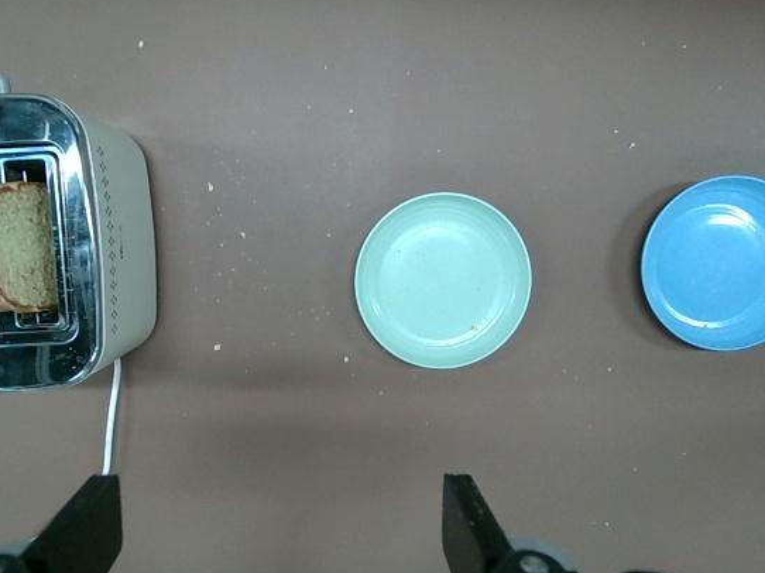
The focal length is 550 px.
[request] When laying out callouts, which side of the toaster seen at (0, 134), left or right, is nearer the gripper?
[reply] right
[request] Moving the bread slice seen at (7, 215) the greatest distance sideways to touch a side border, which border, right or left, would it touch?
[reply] right
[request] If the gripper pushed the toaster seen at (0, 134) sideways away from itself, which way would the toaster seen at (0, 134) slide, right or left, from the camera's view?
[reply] left
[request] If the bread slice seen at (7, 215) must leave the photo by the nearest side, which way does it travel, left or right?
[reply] left
